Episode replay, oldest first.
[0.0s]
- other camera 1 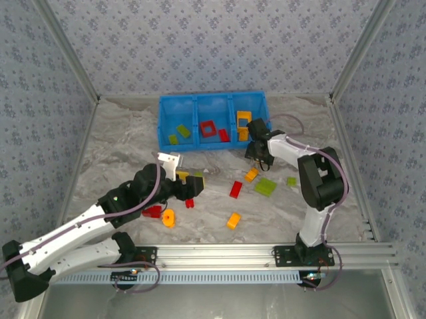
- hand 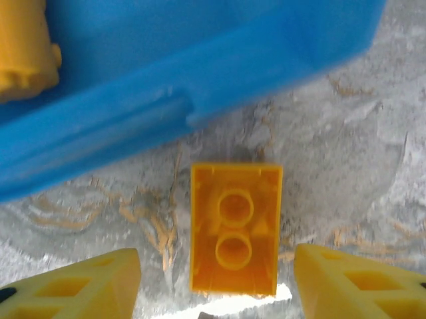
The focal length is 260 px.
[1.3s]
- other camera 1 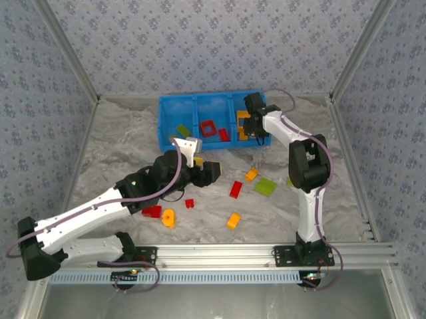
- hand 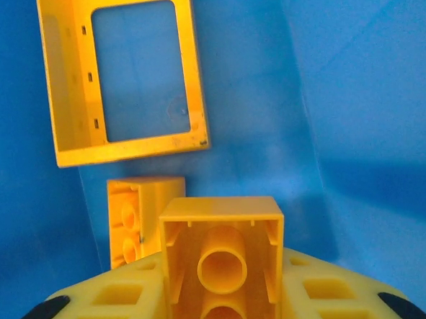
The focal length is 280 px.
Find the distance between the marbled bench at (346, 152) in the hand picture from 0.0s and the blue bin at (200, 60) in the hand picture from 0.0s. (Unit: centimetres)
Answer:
8.3 cm.
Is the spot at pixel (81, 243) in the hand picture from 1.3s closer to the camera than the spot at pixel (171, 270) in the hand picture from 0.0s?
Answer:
No.
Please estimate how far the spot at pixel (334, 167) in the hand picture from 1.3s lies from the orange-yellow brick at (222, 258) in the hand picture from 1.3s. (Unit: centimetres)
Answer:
7.0 cm.
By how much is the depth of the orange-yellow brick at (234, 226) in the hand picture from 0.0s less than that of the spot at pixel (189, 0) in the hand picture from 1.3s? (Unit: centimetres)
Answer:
4.3 cm.
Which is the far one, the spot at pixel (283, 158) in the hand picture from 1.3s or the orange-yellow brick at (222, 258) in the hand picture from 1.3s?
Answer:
The spot at pixel (283, 158) in the hand picture from 1.3s.
